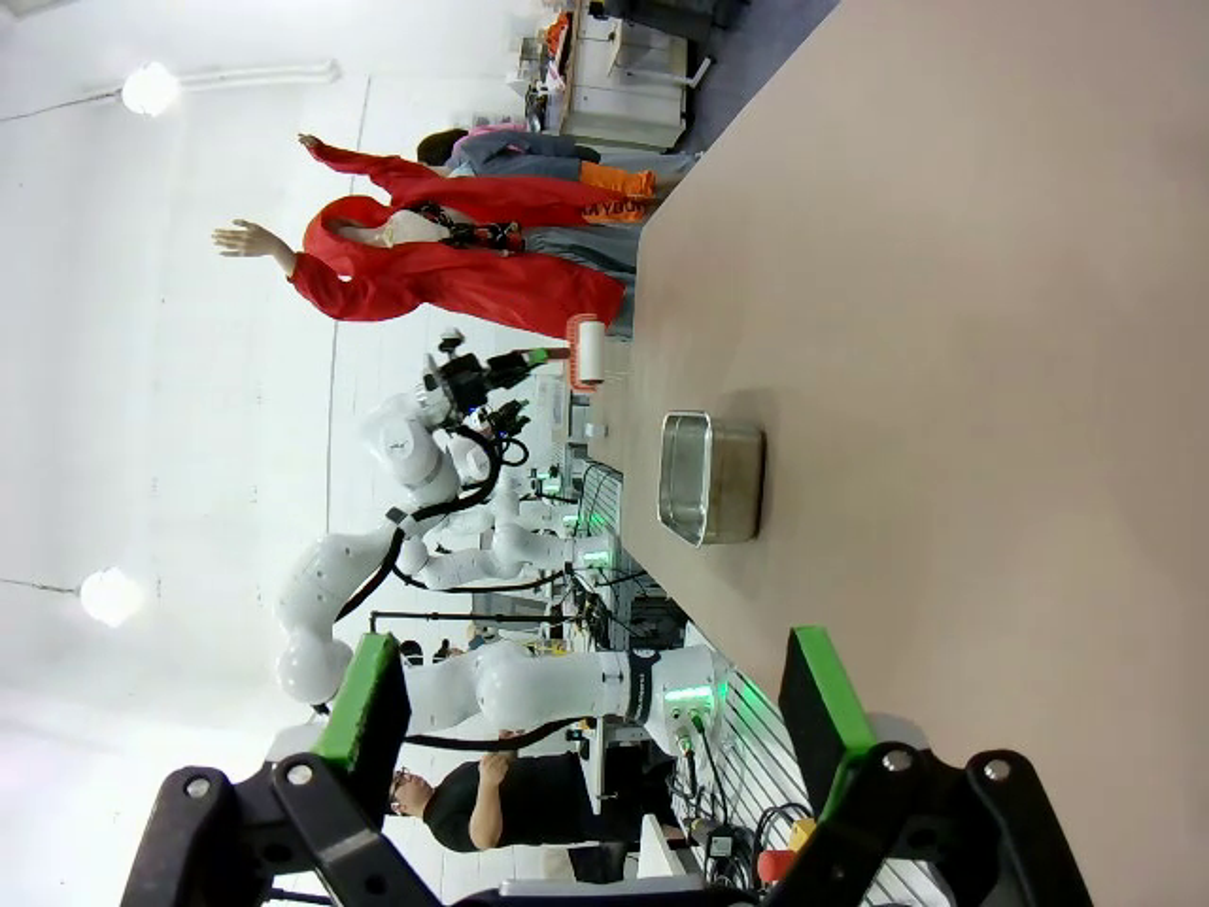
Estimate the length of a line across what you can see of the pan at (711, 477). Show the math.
Physical size ≈ 11.6 cm
Opposite edges: (707, 545), (715, 417)
Size in the image = √((715 - 707)² + (545 - 417)²) = 128 px
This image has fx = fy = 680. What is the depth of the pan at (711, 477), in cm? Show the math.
Depth = focal length × physical size / size in the image = 680 × 11.6 / 128 = 61.6 cm
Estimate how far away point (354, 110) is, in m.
4.503
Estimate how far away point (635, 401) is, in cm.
121.5
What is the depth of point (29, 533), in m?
3.754
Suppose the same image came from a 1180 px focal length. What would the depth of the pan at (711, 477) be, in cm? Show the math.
Depth = focal length × physical size / size in the image = 1180 × 11.6 / 128 = 106.9 cm
